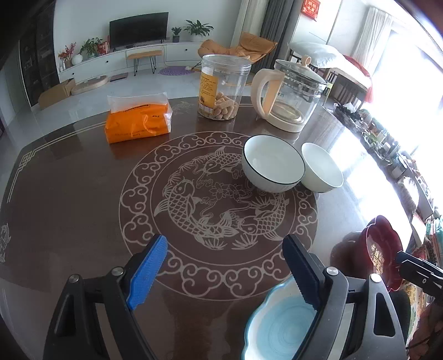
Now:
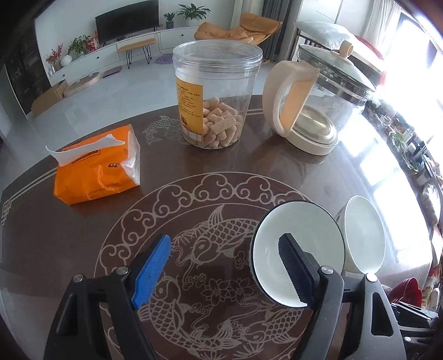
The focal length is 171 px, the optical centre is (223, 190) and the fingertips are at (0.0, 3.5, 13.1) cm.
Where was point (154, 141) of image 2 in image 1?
[178, 113]
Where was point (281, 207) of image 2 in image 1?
[258, 137]
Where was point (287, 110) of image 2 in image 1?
[266, 101]
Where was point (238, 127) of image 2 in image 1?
[235, 108]
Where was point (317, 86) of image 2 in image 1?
[287, 85]
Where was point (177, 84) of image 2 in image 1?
[202, 77]
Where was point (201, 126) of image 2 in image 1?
[213, 103]
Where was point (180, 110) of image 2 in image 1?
[201, 92]
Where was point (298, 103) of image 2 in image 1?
[273, 96]
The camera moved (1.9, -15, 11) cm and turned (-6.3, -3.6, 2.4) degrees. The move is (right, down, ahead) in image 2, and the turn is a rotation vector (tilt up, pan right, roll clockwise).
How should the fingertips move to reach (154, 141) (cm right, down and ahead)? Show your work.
Same point in image 1: (178, 113)
Lens distortion: too large to triangulate
Estimated depth: about 26.9 cm
Right of the camera: about -12.1 cm
Down from the camera: about -8.5 cm
From the fingertips = (right, down, depth) - fingertips = (-12.1, -8.5, 26.9) - (0.0, 3.5, 13.1) = (-12.1, -12.0, 13.8) cm
If I closed now, would that point be between the fingertips? no
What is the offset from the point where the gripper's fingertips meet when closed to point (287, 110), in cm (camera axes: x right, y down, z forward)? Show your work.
Same point in image 1: (266, 101)
Lens distortion: too large to triangulate
Estimated depth: about 25.5 cm
Right of the camera: about 10.8 cm
Down from the camera: about -13.7 cm
From the fingertips = (right, down, depth) - fingertips = (10.8, -13.7, 25.5) - (0.0, 3.5, 13.1) = (10.8, -17.2, 12.4) cm
If I closed now, would that point be between the fingertips? no
